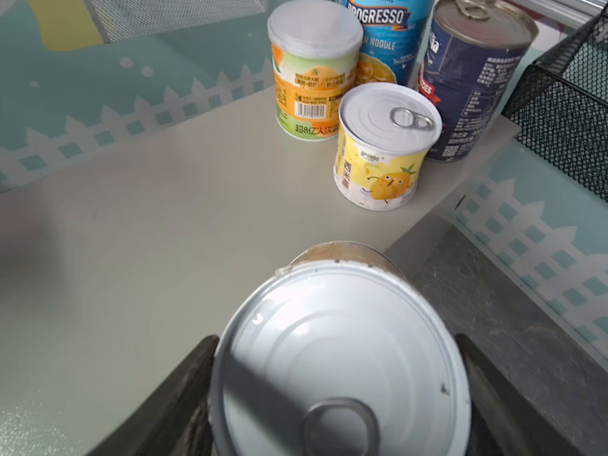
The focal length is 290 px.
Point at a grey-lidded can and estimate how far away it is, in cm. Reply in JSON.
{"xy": [483, 32], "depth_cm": 19.8}
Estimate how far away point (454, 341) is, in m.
0.080
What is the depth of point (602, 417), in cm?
47.2
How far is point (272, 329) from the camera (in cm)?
8.4
